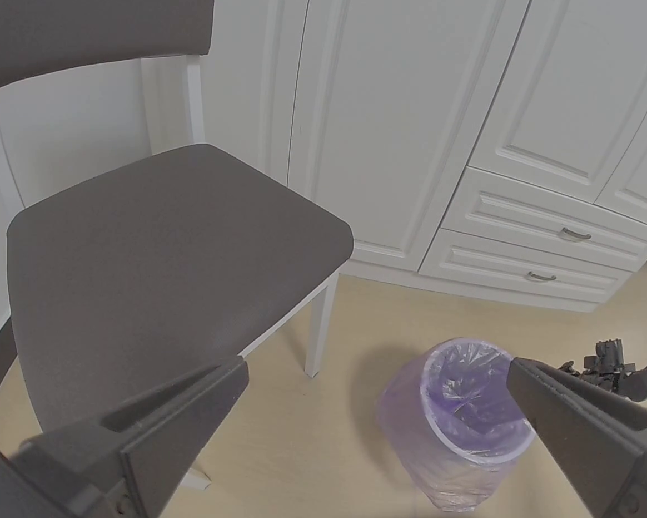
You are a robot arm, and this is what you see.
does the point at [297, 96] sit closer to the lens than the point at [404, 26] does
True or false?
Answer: False.
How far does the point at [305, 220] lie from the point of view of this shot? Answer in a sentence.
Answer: I'd say 37.7 centimetres.
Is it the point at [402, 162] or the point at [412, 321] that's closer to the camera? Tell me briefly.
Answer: The point at [402, 162].
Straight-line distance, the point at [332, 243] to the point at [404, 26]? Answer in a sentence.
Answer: I'd say 42.1 centimetres.
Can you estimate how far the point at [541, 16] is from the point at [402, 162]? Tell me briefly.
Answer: Looks like 42.2 centimetres.
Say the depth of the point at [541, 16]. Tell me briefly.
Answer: Close to 31.4 centimetres.
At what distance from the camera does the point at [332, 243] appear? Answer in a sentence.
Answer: I'd estimate 35.1 centimetres.
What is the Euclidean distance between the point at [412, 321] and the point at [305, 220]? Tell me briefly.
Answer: Straight line: 56.0 centimetres.
